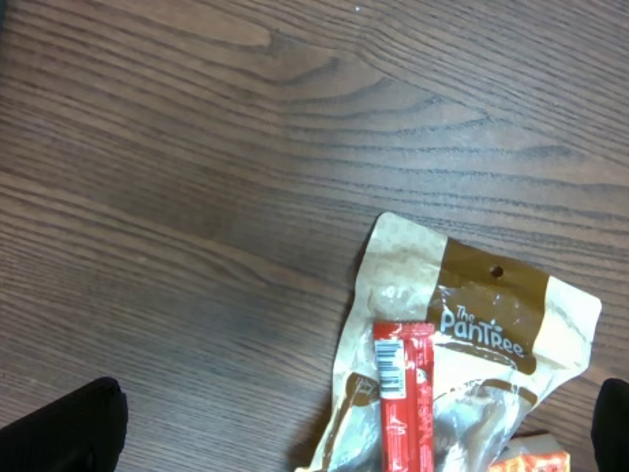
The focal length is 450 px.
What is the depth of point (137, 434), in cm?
27.8
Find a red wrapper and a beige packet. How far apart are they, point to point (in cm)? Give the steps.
Red wrapper: pixel (401, 338), depth ≈ 24.4 cm
Beige packet: pixel (513, 319), depth ≈ 25.8 cm
Offset across the image ≈ 6.7 cm
Depth offset = 25.8 - 24.4 = 1.4 cm
Straight-line distance = sqrt(offset across the image^2 + depth offset^2) = sqrt(6.7^2 + 1.4^2) = 6.8 cm
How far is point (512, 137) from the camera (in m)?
0.26
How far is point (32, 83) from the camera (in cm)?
24.1
